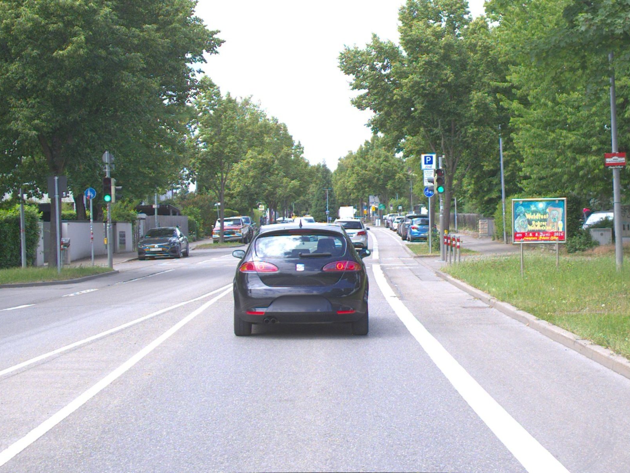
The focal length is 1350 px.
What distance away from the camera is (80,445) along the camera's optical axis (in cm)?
904

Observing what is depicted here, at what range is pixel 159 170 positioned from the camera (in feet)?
217

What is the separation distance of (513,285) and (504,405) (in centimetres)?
1425

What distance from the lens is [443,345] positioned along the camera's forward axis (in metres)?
15.8

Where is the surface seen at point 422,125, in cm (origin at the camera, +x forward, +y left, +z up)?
(5566, -444, 456)

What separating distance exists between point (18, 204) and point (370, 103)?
55.8ft

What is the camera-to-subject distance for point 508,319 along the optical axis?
1987cm

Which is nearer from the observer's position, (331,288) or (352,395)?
(352,395)

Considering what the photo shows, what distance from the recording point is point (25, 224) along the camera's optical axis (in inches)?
1984

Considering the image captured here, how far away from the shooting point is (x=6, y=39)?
123 feet

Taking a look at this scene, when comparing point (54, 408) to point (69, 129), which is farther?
point (69, 129)

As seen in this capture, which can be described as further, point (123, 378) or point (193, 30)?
point (193, 30)

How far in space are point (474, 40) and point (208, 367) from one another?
146 ft

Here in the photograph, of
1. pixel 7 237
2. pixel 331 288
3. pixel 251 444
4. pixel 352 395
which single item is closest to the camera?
pixel 251 444

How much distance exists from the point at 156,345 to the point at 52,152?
28608 mm

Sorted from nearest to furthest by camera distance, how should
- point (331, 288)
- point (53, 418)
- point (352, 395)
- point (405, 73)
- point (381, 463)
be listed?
1. point (381, 463)
2. point (53, 418)
3. point (352, 395)
4. point (331, 288)
5. point (405, 73)

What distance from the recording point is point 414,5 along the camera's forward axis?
54705 millimetres

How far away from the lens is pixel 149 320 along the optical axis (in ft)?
65.2

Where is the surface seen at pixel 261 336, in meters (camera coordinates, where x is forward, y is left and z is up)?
(16.89, 0.67, -1.24)

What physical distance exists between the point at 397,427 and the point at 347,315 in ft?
20.2

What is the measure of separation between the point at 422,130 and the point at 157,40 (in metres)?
20.2

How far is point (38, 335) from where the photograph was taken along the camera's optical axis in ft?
58.5

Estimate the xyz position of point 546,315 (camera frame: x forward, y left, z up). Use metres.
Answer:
(19.15, -3.30, -1.12)
